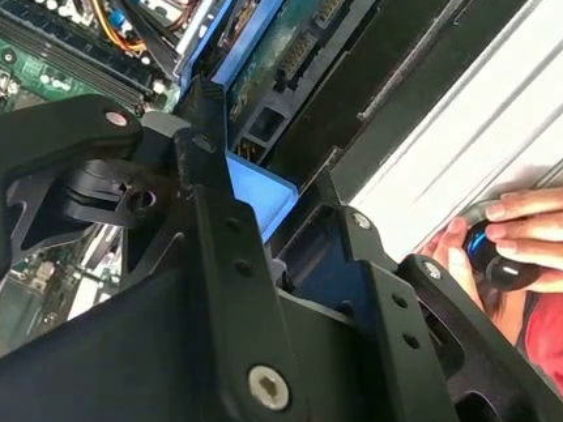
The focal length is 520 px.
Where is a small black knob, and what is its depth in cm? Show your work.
Position in the image: (504, 275)
Edge pixels: (466, 235), (525, 287)
Span in the image = √((525 - 466)² + (287 - 235)²) = 79 px
Actual span ≈ 6.1 cm
Depth = focal length · actual span / span in the image = 520 · 6.1 / 79 = 40.2 cm
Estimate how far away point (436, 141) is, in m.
0.423
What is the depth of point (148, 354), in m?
0.068
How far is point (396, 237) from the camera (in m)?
0.473
